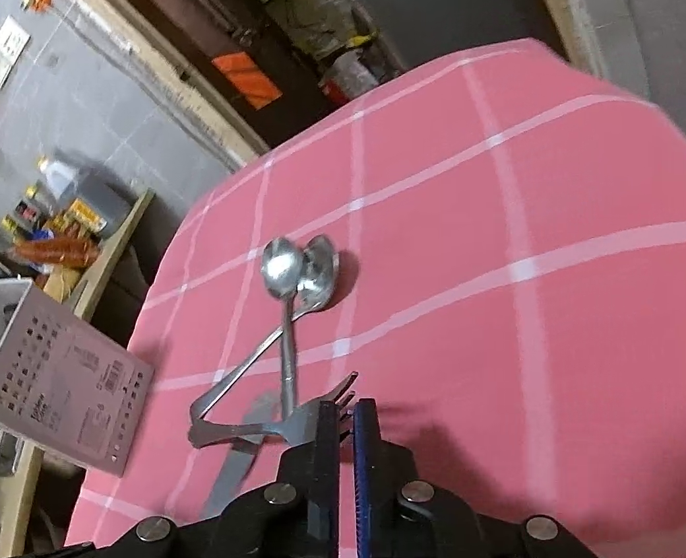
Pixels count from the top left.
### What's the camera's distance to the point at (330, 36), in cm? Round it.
~168 cm

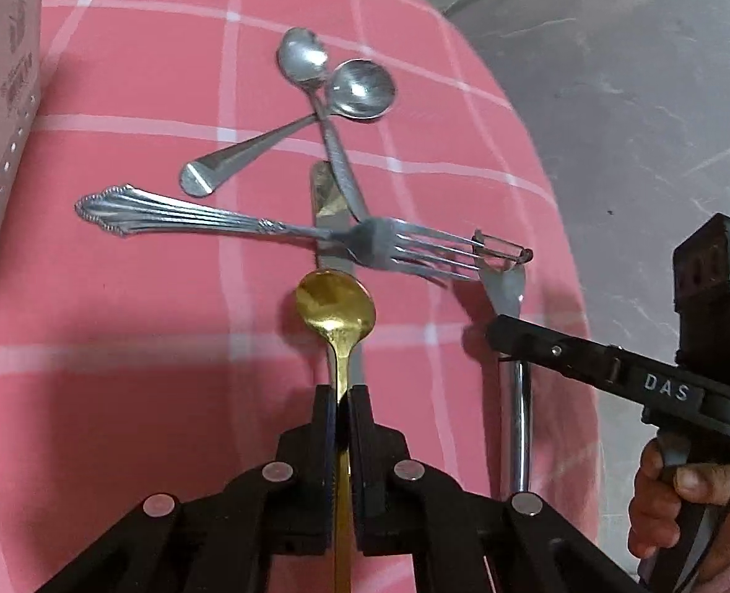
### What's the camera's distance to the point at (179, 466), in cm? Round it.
~11 cm

